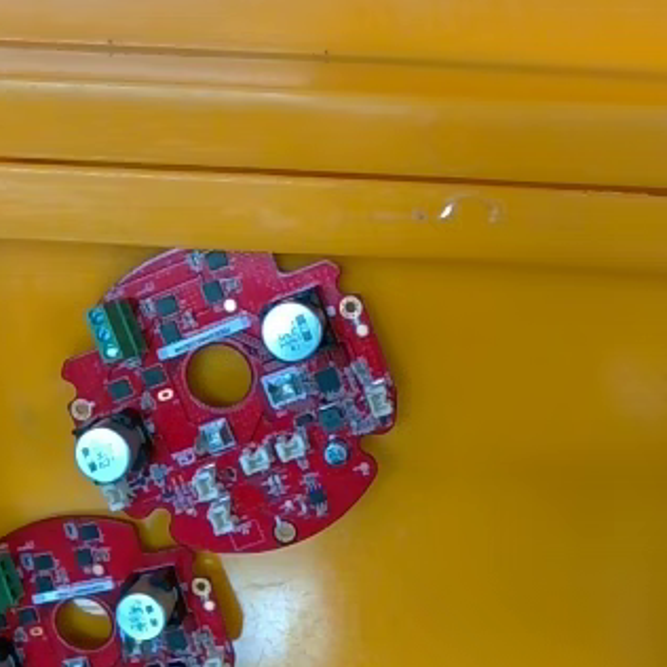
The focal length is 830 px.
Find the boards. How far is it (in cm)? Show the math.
Position in the image: (226, 395)
Edges: (77, 395), (394, 410)
Apparent size = √((394 - 77)² + (410 - 395)²) = 317 px
True size ≈ 9.2 cm
Distance = focal length × true size / apparent size = 830 × 9.2 / 317 = 24.1 cm
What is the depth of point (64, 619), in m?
0.28
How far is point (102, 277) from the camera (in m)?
0.23
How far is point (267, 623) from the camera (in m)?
0.28
